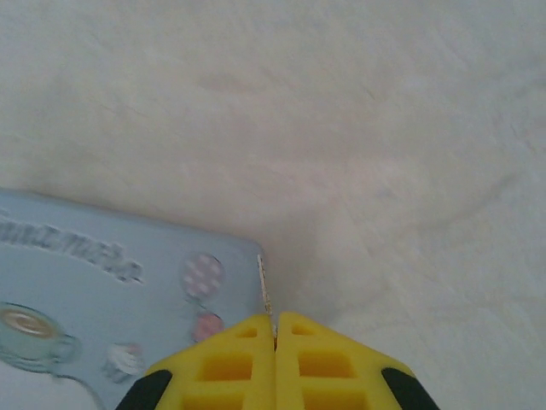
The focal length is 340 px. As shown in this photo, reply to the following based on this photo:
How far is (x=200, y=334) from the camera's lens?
133 millimetres

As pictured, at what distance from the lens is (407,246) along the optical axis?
0.193 m

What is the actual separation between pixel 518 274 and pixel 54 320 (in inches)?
9.21

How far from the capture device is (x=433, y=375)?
0.616 ft

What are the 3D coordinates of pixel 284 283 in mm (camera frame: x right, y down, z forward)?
(9, 45, 196)

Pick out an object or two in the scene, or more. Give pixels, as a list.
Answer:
- key [265, 293]

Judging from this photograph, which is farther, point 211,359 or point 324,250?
point 324,250

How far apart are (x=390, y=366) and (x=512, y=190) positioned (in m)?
0.177

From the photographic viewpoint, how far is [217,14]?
207mm

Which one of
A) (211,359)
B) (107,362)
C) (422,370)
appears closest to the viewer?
(211,359)

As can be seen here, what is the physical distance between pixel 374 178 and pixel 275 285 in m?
0.086

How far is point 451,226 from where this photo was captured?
7.55 inches

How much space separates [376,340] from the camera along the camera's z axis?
0.626ft

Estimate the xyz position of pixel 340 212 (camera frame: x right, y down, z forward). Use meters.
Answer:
(0.042, 0.004, 0.196)

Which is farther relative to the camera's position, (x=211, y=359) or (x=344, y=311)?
(x=344, y=311)

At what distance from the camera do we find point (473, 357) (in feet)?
0.613

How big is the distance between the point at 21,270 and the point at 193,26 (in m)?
0.165

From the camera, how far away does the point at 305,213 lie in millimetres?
197
